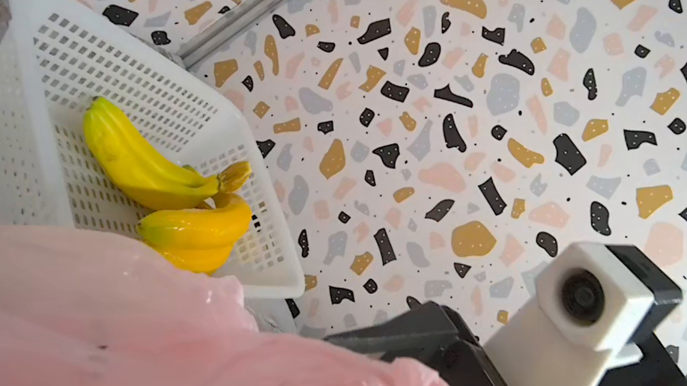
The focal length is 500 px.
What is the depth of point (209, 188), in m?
0.576
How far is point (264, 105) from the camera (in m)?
0.866
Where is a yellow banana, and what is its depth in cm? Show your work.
Location: (162, 185)
Edge pixels: (83, 134), (216, 193)
Span in pixels = sqrt((216 - 83)**2 + (193 - 134)**2) = 145 px
True span ~ 14.9 cm
Depth = focal length * true span / span in pixels = 500 * 14.9 / 145 = 51.4 cm
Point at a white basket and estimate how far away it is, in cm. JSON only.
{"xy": [67, 57], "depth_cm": 47.1}
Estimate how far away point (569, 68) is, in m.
0.758
